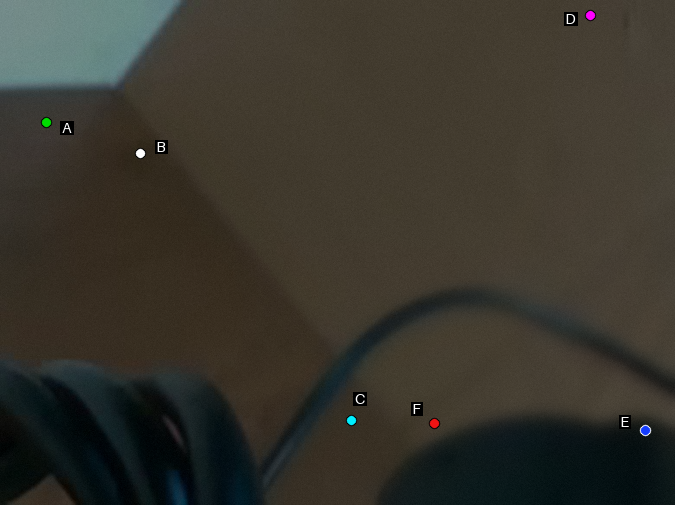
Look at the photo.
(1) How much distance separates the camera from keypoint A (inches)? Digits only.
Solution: 36.0
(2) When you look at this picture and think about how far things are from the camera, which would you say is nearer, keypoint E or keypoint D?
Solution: keypoint E
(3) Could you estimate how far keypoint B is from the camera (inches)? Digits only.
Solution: 39.0
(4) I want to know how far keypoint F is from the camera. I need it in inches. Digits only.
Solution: 38.1
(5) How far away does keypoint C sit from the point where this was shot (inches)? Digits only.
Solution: 36.9
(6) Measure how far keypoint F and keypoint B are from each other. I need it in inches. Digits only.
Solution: 13.6
